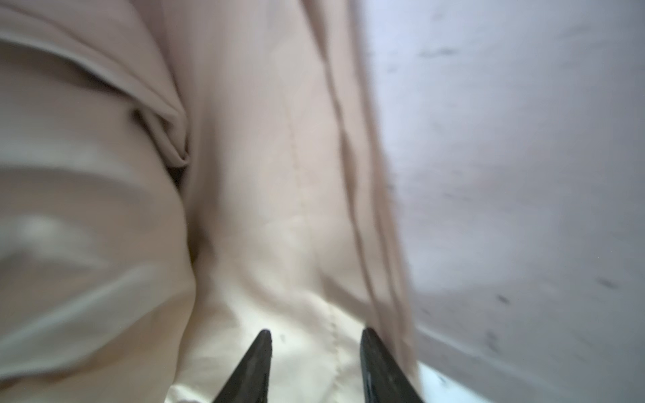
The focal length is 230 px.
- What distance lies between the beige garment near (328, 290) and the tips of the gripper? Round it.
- 2 centimeters
